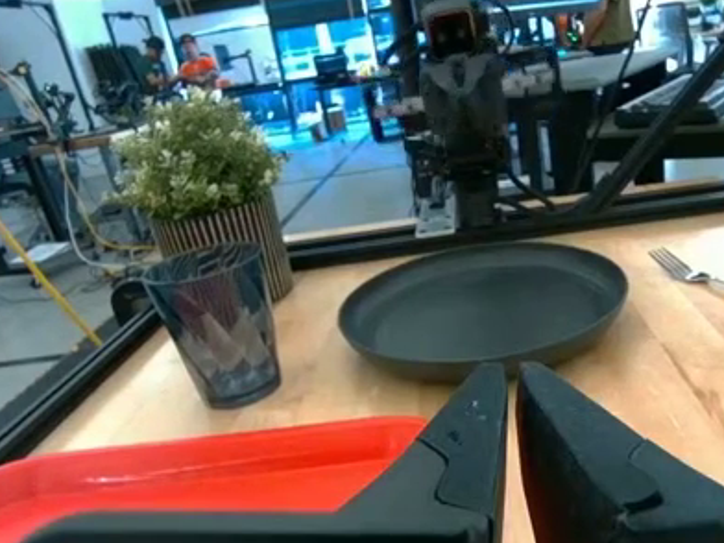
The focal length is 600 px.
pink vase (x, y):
Not visible
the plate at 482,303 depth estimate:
0.55 metres
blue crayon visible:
No
